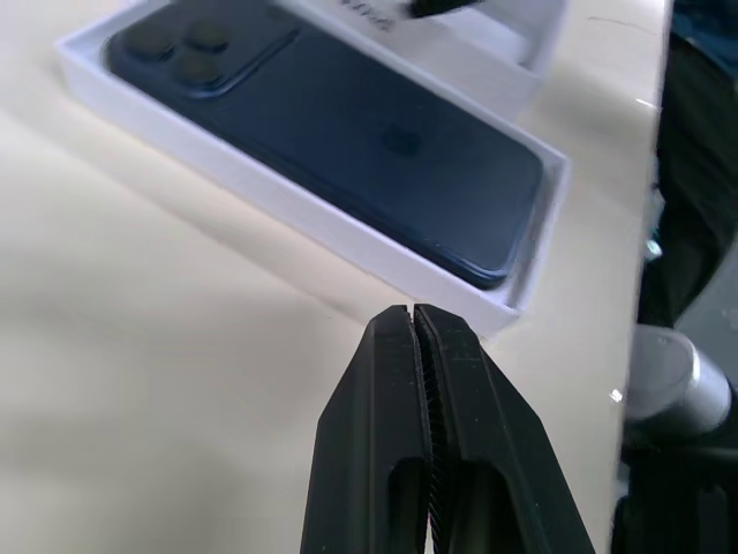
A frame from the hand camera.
how much farther is the point at (587, 77) compared to the point at (413, 389)
Answer in centimeters. Answer: 19.7 centimetres.
Any idea how far the point at (152, 103) is from the point at (587, 77) (centimeters)? Answer: 23.9 centimetres.
Tell me the distance from the viewpoint to the point at (130, 106). Answer in centimeters. Answer: 14.3 centimetres.
What is the distance between the camera and the point at (552, 216) (centimeters)? Answer: 18.3 centimetres.
What's the straight distance from the point at (130, 106) over to the point at (413, 389) (centimeters)? Answer: 13.2 centimetres.
So how far away from us is the point at (152, 103) in this picture (centimeters)? Answer: 14.1 centimetres.
Distance from camera to the point at (348, 180): does it exceed 8 centimetres? Answer: Yes.
